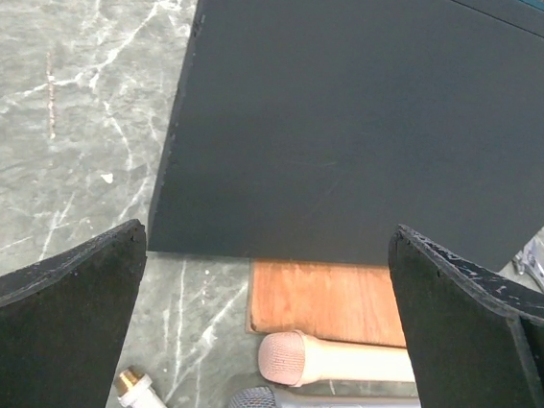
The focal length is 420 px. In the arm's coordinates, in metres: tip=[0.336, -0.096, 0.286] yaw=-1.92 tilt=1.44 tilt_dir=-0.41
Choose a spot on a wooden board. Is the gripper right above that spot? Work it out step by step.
Wooden board: at (319, 299)
Spot straight below the gripper: (151, 346)
Offset right in the picture ≈ 0.161 m
Offset up in the picture ≈ 0.058 m
Picture right, in the arm's axes = (cos(yaw), sin(yaw)) = (cos(-1.92), sin(-1.92)) = (-0.342, -0.940)
Picture up, in the arm's axes = (-sin(yaw), cos(yaw)) = (0.940, -0.342)
Move = offset right * picture right + offset up * picture up = 0.161 * (-0.342, -0.940) + 0.058 * (0.940, -0.342) = (-0.001, -0.171) m
Goal = tip + move = (0.336, -0.096) + (-0.001, -0.171) = (0.335, -0.267) m
Distance to move = sqrt((-0.001)^2 + (-0.171)^2) = 0.171 m
Lined up (within 0.02 m)? 0.171 >= 0.02, so no
